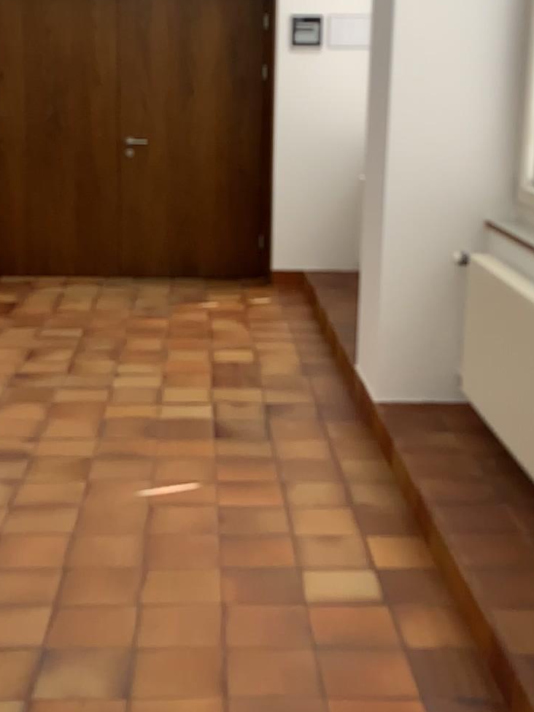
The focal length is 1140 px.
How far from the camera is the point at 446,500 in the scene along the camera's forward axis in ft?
13.2

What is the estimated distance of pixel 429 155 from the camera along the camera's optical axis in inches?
191

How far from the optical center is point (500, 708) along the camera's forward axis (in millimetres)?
2939

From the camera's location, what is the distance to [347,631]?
3293 millimetres

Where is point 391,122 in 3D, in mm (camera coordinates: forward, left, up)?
(4824, -529, 991)

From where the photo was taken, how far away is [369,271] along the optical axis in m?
4.96

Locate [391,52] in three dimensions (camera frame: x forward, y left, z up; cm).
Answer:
(476, -52, 128)

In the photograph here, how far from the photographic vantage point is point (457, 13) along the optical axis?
15.6ft

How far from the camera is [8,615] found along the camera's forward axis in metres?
3.31

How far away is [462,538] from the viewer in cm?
368

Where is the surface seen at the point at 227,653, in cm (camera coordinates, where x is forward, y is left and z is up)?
(315, 11, -81)

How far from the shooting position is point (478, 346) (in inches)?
181
